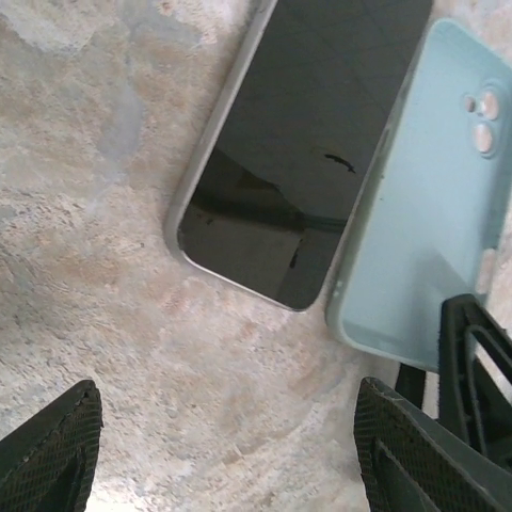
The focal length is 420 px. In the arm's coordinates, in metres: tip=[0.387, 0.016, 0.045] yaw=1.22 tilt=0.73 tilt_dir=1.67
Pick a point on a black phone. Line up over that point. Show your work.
Black phone: pixel (299, 160)
Going straight down, the gripper lands at: (144, 348)
Gap right in the image ≈ 0.055 m
Gap up in the image ≈ 0.056 m
Image right, in the arm's axes = (cos(yaw), sin(yaw)) = (cos(1.22), sin(1.22)) = (0.344, 0.939)
Image up, in the arm's axes = (-sin(yaw), cos(yaw)) = (-0.939, 0.344)
Move = gap right × image right + gap up × image up = 0.055 × (0.344, 0.939) + 0.056 × (-0.939, 0.344) = (-0.034, 0.071) m
Target = tip + move = (0.387, 0.016) + (-0.034, 0.071) = (0.353, 0.087) m
Distance to move = √((-0.034)² + 0.071²) = 0.079 m
Lined up before moving (within 0.02 m)? 0.079 ≥ 0.02, so no
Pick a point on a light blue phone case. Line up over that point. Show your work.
Light blue phone case: pixel (432, 192)
Going straight down, the gripper lands at: (144, 348)
Gap right in the image ≈ 0.153 m
Gap up in the image ≈ 0.043 m
Image right, in the arm's axes = (cos(yaw), sin(yaw)) = (cos(1.22), sin(1.22)) = (0.344, 0.939)
Image up, in the arm's axes = (-sin(yaw), cos(yaw)) = (-0.939, 0.344)
Move = gap right × image right + gap up × image up = 0.153 × (0.344, 0.939) + 0.043 × (-0.939, 0.344) = (0.012, 0.158) m
Target = tip + move = (0.387, 0.016) + (0.012, 0.158) = (0.399, 0.174) m
Distance to move = √(0.012² + 0.158²) = 0.158 m
Lined up before moving (within 0.02 m)? 0.158 ≥ 0.02, so no
